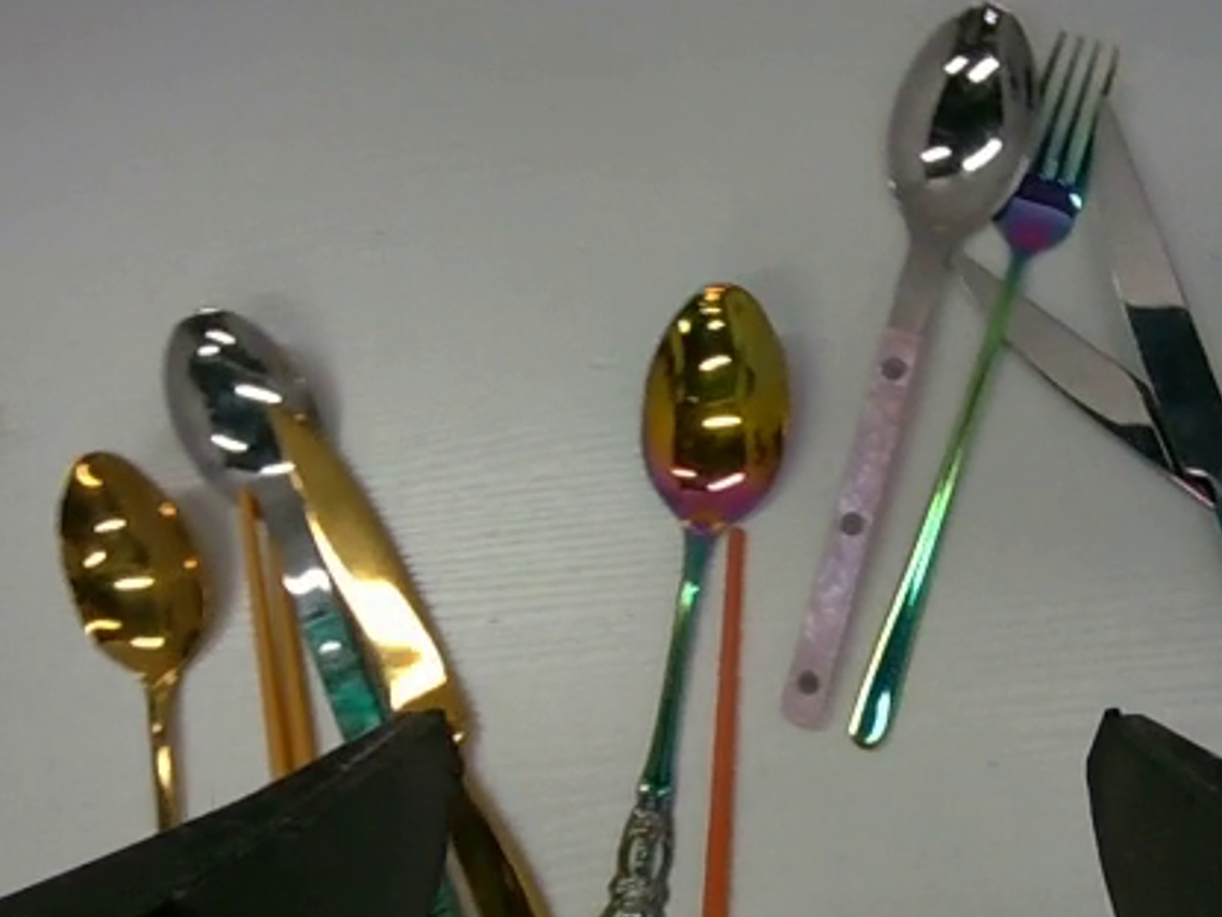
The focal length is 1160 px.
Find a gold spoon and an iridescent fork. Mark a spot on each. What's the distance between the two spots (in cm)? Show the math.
Gold spoon: pixel (133, 568), depth ≈ 32.4 cm
Iridescent fork: pixel (1044, 216), depth ≈ 33.5 cm
Offset across the image ≈ 27.9 cm
Depth offset = 33.5 − 32.4 = 1.1 cm
Straight-line distance = √(offset across the image² + depth offset²) = √(27.9² + 1.1²) = 27.9 cm
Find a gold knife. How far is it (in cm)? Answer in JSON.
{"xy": [395, 642], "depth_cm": 33.4}
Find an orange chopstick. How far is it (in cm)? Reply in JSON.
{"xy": [709, 877], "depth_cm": 31.9}
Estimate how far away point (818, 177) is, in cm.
34.8
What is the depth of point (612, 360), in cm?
34.6
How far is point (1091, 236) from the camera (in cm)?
33.7
